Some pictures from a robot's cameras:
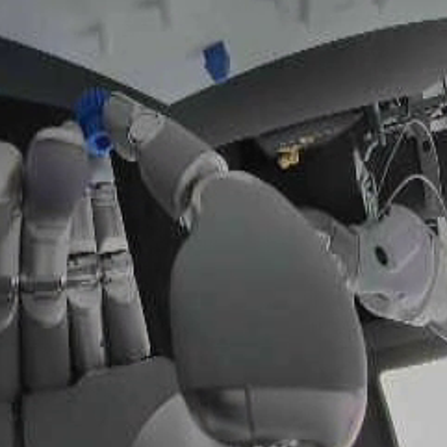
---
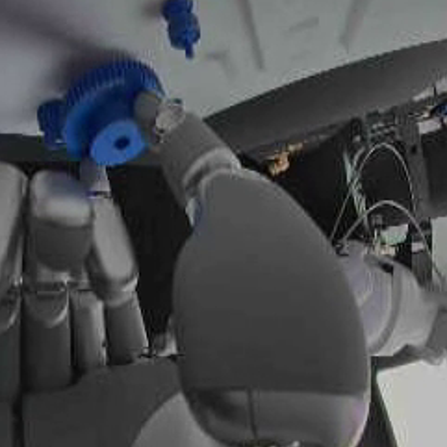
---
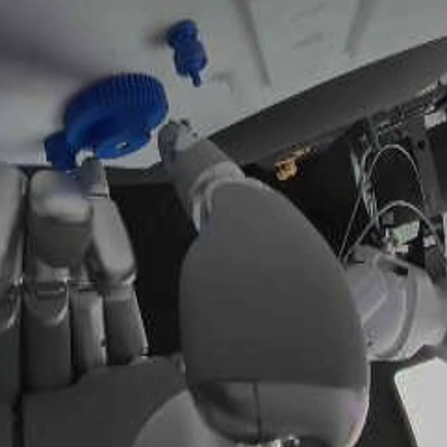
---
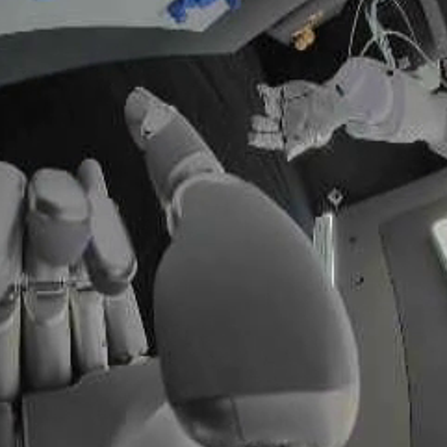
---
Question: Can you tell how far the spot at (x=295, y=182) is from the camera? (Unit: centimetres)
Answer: Close to 258.8 cm.

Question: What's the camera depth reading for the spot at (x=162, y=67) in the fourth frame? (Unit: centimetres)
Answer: I'd estimate 103.4 cm.

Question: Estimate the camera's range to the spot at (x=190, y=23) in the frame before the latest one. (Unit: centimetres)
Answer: The depth is 8.9 cm.

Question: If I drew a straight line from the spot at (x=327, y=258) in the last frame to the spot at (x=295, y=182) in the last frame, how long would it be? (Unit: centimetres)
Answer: I'd say 72.8 cm.

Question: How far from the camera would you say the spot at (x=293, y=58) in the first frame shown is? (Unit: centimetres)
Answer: The camera is 26.0 cm from the spot at (x=293, y=58) in the first frame shown.

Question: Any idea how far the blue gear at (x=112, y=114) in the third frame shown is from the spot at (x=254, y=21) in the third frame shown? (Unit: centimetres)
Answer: Straight line: 7.5 cm.

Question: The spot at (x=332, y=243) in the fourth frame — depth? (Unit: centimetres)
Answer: I'd estimate 277.1 cm.

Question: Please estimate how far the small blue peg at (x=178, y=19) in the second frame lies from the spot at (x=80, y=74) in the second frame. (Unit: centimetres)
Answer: Somewhere around 6.3 cm.

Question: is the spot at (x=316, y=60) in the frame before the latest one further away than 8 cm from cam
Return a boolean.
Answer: true

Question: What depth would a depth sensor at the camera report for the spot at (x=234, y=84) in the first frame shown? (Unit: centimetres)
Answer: Somewhere near 29.6 cm.

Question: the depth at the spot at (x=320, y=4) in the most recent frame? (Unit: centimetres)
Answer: I'd say 127.9 cm.

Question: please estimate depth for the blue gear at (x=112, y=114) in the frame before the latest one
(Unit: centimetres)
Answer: About 10.9 cm from the camera.

